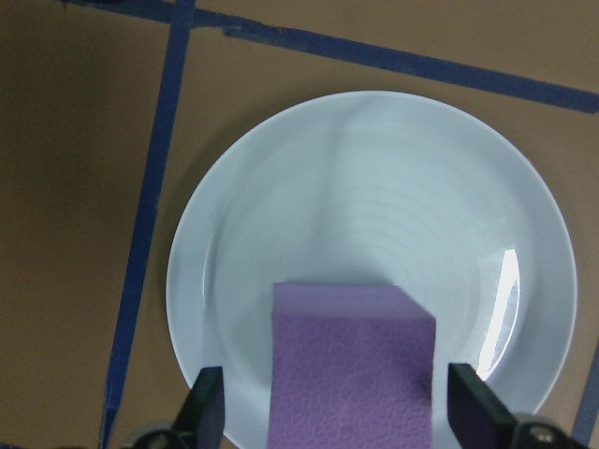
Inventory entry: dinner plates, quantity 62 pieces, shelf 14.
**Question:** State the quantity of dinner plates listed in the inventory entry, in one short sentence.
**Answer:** The entry lists 62 pieces.

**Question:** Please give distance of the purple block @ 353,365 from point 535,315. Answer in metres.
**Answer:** approx. 0.112 metres

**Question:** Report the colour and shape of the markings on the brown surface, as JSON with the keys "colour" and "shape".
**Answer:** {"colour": "dark blue", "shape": "straight strips"}

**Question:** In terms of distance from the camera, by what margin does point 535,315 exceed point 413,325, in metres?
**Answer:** approx. 0.054 metres

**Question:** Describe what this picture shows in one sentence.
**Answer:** A purple block is between the dark fingers of a gripper above a white plate, which sits on a brown surface marked with dark blue strips.

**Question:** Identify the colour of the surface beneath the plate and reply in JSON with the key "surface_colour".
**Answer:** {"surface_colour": "brown"}

